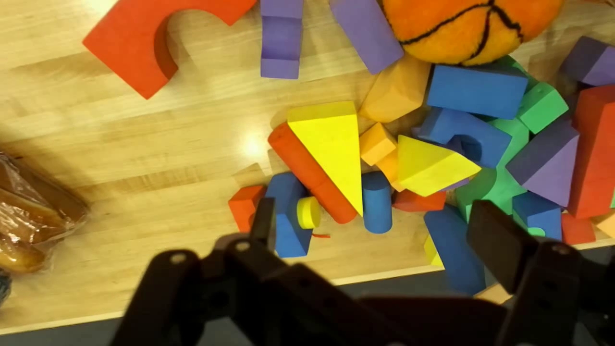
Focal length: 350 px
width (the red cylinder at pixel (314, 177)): 0.03 metres
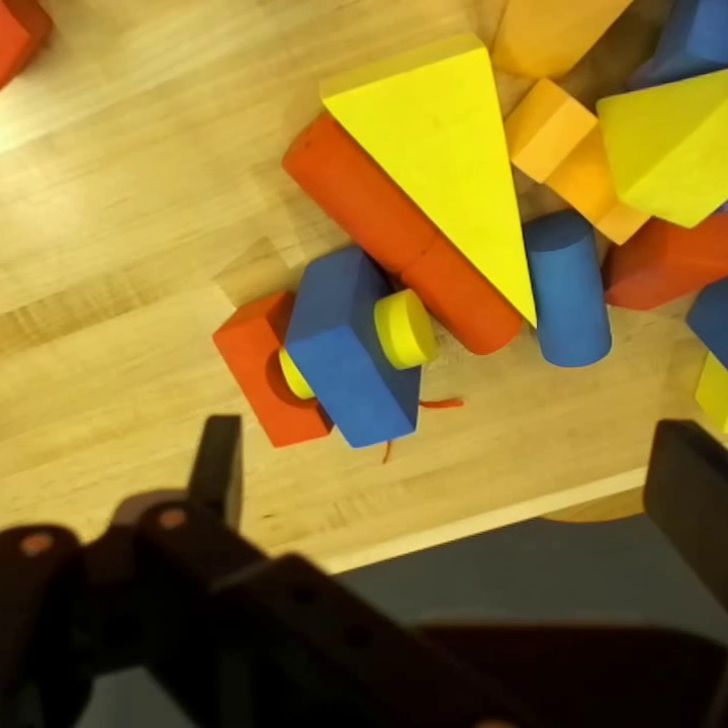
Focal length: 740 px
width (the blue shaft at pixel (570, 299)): 0.03 metres
